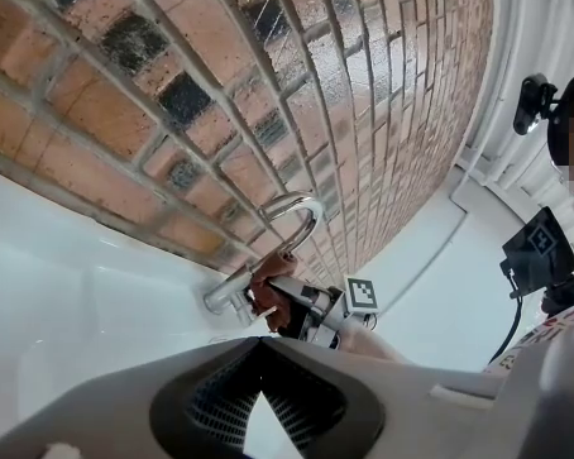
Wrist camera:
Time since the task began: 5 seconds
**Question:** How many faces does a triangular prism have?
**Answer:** Five faces.

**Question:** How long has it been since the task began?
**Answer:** It has been 5 seconds since the task began.

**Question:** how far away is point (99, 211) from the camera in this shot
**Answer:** I'd estimate 15.4 centimeters.

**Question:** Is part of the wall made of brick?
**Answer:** Yes, it is.

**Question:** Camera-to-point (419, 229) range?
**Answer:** Close to 147.7 centimeters.

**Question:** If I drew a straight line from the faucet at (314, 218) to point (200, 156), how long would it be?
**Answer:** Best guess: 17.8 centimeters.

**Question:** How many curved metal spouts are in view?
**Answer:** There is one curved metal spout.

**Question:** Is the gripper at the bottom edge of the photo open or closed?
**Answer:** It looks open.

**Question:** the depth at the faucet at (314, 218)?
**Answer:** Roughly 28.9 centimeters.

